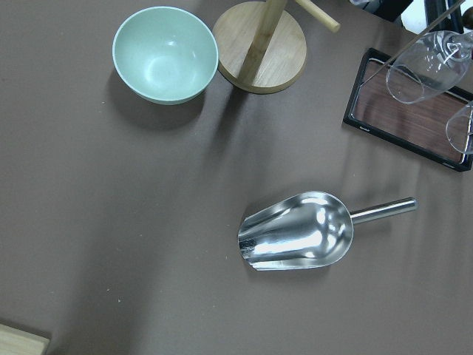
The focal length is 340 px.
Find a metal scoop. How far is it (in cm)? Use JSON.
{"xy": [304, 232], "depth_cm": 45.1}
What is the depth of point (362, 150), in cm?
51.8
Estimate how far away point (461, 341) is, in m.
0.480
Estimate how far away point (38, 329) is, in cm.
40.0
